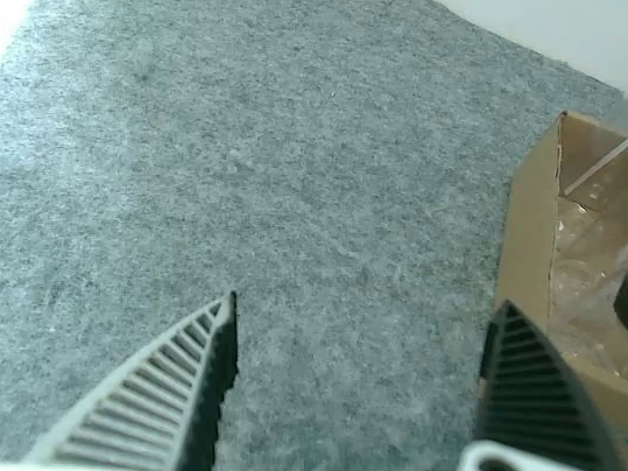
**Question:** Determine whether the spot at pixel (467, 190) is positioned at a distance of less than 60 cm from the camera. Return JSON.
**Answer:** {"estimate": true}

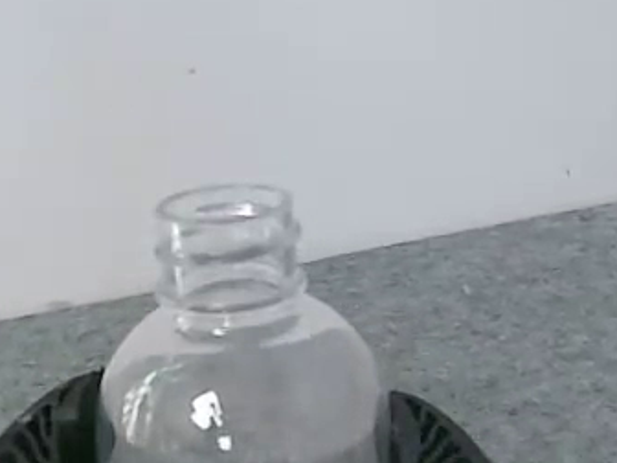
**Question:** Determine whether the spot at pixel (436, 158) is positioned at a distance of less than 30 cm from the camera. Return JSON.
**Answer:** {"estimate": false}

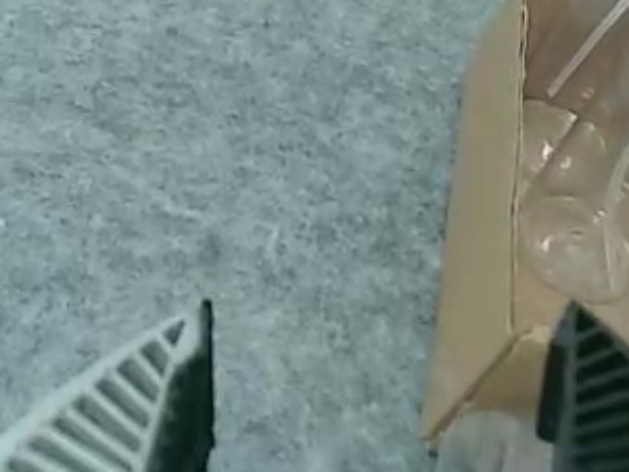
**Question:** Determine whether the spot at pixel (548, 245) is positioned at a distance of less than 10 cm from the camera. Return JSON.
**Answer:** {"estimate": false}

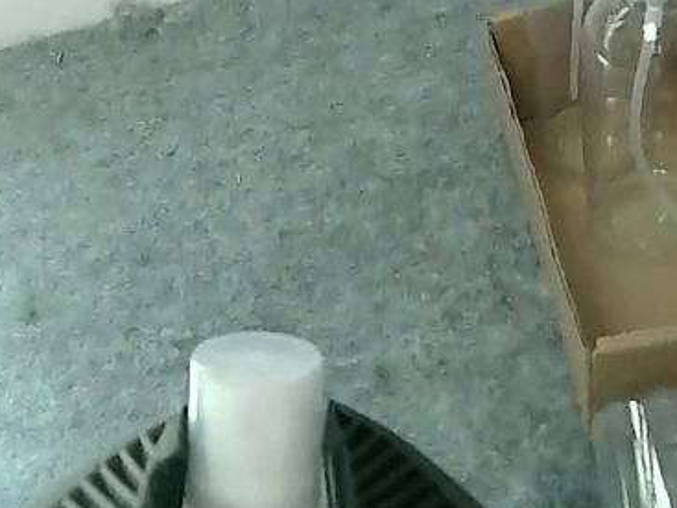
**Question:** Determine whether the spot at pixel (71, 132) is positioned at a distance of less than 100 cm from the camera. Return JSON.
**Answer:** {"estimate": true}

